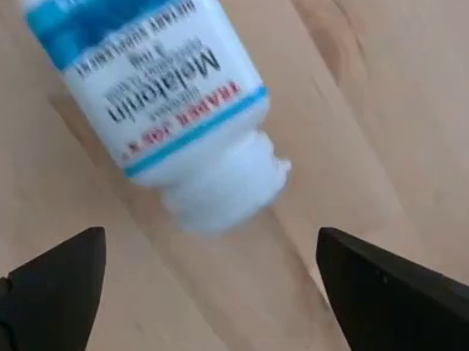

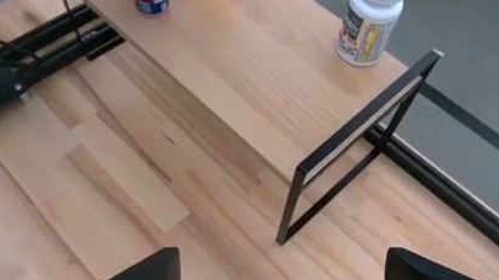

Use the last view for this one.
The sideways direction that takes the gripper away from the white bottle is left.
